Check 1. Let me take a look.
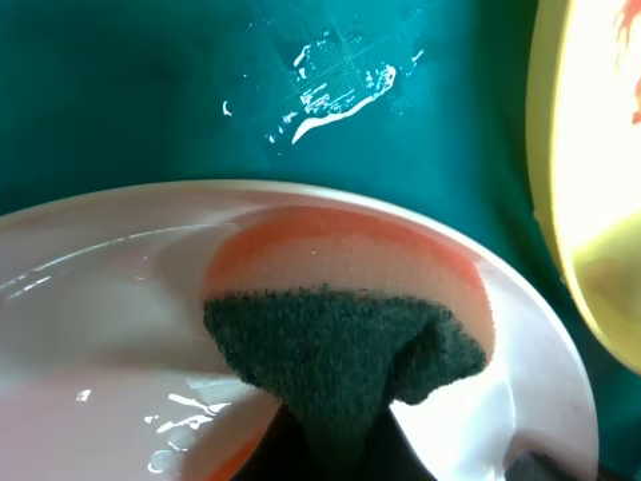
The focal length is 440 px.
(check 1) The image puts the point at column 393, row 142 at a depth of 9.2 cm.
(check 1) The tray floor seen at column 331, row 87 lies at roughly 8.6 cm from the camera.
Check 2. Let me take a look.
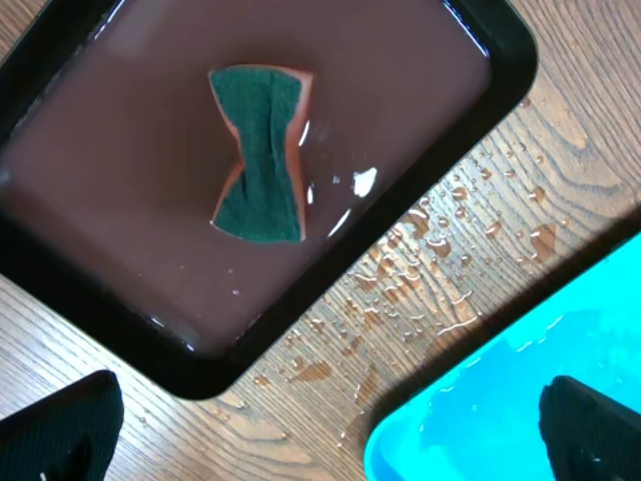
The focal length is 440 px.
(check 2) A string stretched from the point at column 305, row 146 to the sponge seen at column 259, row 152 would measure 3.6 cm.
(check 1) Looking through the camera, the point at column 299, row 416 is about 7.1 cm away.
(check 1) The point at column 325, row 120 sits 8.7 cm from the camera.
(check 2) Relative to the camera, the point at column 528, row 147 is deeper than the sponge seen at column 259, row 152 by 3.7 cm.
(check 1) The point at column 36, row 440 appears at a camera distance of 9.6 cm.
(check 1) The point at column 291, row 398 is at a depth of 7.9 cm.
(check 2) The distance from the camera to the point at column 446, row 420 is 31.2 cm.
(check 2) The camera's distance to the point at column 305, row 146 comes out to 25.0 cm.
